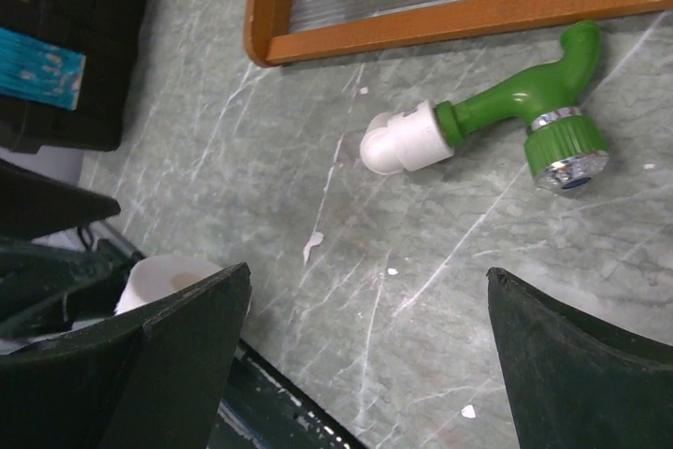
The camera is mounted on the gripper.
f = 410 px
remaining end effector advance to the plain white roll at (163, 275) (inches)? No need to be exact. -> It's 5 in.
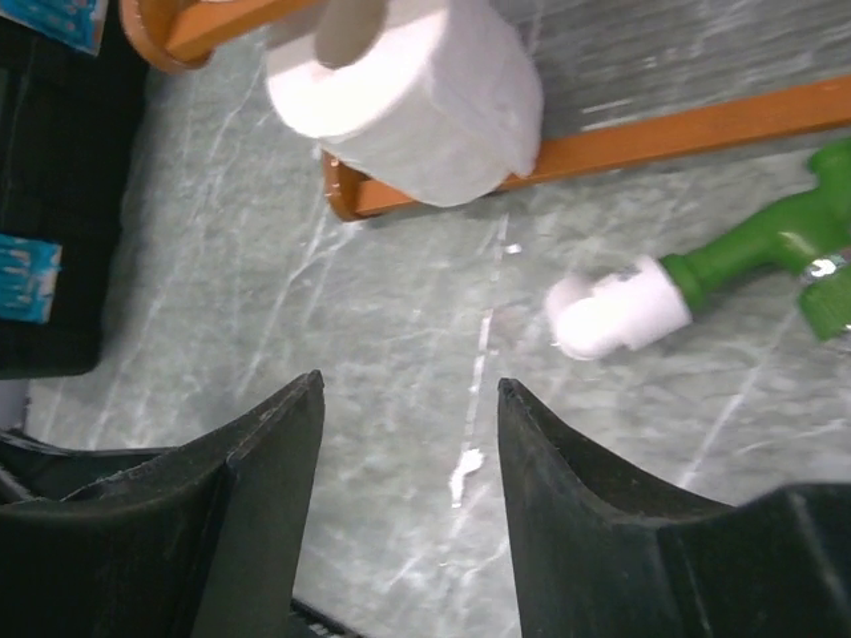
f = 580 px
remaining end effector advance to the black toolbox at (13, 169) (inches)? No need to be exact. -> It's 11 in.
